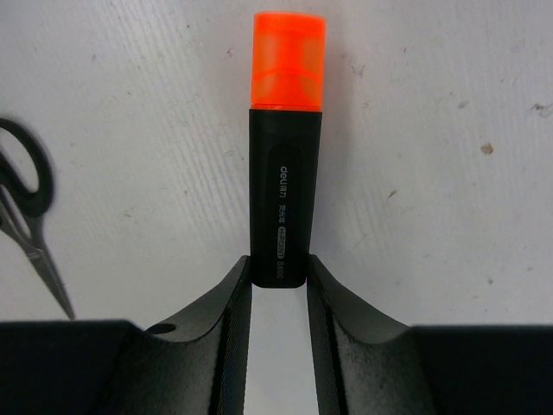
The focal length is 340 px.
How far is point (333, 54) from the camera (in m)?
0.15
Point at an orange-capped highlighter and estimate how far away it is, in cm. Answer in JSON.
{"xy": [289, 39], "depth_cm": 11.2}
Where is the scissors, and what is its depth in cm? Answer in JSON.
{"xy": [33, 203], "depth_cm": 17.7}
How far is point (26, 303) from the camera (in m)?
0.20
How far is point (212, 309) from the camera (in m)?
0.09
